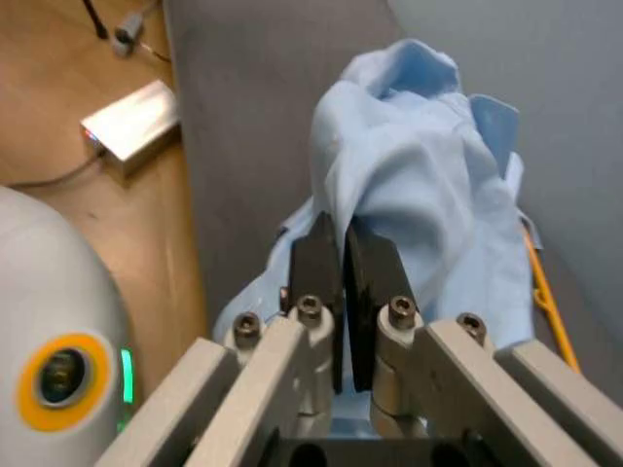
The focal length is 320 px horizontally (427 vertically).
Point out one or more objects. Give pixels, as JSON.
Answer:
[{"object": "shirt", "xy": [419, 164]}, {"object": "silver box", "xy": [131, 118]}, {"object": "hanger", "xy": [545, 292]}]

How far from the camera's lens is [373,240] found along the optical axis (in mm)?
123

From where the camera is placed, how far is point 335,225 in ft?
0.433

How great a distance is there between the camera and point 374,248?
0.119 metres
